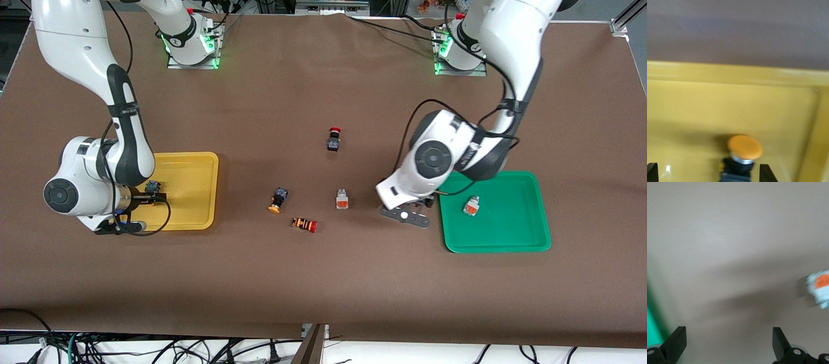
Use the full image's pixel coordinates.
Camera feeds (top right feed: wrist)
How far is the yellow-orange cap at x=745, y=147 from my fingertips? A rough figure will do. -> About 2 inches straight-line.
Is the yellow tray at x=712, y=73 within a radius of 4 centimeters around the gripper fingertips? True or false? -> False.
